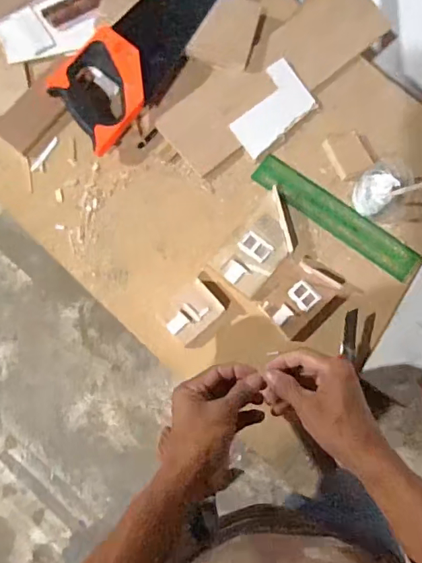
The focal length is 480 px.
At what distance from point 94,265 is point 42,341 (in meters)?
0.864

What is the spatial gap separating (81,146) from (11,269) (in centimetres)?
91.4

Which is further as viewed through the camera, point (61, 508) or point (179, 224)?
point (61, 508)

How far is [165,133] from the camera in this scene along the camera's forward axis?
0.691 m

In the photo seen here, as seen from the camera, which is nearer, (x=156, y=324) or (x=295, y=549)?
(x=295, y=549)

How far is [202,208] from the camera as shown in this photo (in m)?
0.679

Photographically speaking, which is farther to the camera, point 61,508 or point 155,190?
point 61,508

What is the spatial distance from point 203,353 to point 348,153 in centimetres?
35.0

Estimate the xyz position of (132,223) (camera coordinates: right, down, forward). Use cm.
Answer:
(-10.7, -7.9, 66.7)

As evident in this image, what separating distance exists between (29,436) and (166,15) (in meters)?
1.133

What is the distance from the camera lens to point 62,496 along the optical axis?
130.6 cm

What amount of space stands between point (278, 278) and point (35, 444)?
1030mm

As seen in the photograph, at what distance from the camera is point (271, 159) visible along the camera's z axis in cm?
68.9

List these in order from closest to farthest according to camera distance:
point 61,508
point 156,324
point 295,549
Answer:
point 295,549 → point 156,324 → point 61,508

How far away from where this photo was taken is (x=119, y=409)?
1.371 meters

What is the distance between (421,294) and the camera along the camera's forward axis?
25.51 inches

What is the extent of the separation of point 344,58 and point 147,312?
1.552 ft

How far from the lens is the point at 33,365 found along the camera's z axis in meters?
1.403

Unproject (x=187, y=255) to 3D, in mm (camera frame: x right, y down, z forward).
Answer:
(-31, -35, 663)

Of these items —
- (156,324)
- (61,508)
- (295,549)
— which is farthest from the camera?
(61,508)

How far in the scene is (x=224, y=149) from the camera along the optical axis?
691 millimetres

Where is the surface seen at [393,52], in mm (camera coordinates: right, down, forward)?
(390, -486, 1033)

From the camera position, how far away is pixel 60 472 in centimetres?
132.9
